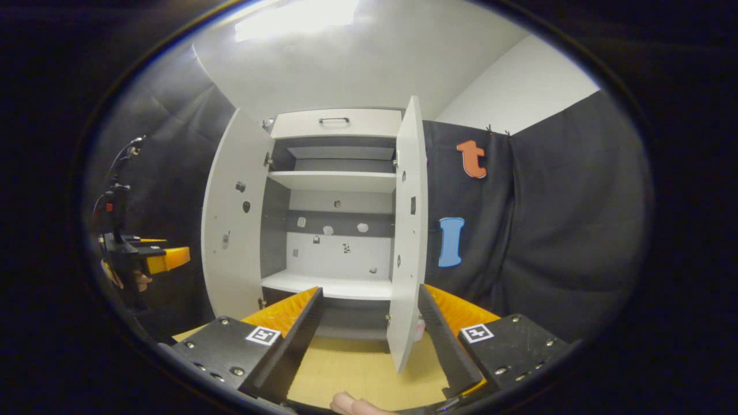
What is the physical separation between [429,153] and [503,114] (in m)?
0.875

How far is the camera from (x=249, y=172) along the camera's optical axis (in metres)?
0.463

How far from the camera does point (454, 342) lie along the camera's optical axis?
0.217 ft

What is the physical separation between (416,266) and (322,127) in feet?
1.935

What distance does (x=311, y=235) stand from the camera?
2.791 ft

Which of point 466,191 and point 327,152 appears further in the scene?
point 466,191

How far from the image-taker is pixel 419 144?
0.326 m

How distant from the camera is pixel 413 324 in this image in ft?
0.925

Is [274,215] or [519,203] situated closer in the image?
[274,215]

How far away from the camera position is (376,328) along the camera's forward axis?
625mm

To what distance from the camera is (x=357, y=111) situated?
23.58 inches

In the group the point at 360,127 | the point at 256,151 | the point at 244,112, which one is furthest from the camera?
the point at 360,127

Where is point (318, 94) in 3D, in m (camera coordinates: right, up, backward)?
(-0.635, 1.644, -1.790)

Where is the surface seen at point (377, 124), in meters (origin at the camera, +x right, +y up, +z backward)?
(0.027, 0.357, -0.593)

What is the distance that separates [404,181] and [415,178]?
0.103 meters

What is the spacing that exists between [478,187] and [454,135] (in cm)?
38.9

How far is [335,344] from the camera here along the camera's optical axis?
60.6cm

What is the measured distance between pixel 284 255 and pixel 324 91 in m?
2.109

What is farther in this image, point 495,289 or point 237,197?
point 495,289

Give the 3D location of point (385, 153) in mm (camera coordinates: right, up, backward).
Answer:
(67, 287, -762)

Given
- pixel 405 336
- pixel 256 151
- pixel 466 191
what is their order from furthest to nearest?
pixel 466 191
pixel 256 151
pixel 405 336

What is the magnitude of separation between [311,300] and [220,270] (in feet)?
1.266

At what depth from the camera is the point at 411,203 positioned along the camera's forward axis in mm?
377
